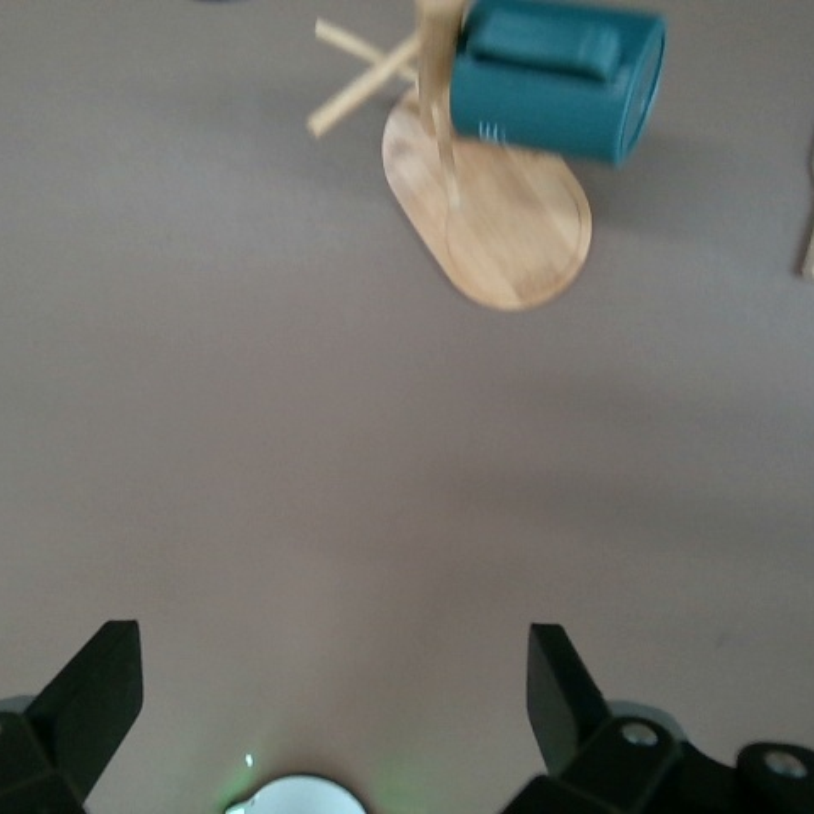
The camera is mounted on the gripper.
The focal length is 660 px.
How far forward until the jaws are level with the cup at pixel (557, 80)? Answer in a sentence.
The remaining forward travel before the fingers are even with the cup at pixel (557, 80) is 20.8 centimetres.
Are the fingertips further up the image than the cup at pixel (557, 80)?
No.
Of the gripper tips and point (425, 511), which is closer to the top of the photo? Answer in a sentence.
Point (425, 511) is closer to the top edge than the gripper tips.
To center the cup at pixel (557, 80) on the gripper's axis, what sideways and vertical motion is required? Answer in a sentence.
In the gripper's own frame, pointing the fingers straight at the cup at pixel (557, 80) calls for a shift of 10.8 centimetres to the right and 22.5 centimetres up.
